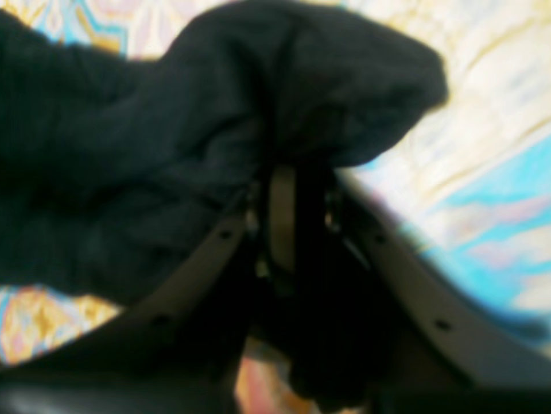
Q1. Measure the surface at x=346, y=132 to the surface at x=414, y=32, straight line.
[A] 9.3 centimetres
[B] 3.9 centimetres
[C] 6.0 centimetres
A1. B

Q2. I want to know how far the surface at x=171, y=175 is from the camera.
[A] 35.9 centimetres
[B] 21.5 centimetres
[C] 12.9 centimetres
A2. C

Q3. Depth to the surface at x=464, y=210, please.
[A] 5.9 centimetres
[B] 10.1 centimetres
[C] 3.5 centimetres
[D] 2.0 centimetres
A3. B

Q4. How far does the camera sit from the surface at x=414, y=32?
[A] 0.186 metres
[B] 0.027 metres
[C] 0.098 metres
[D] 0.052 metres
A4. C

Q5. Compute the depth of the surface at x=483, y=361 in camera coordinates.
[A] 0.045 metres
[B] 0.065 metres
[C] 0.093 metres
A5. A

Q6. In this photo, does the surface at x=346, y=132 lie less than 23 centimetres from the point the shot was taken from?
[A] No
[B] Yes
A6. B

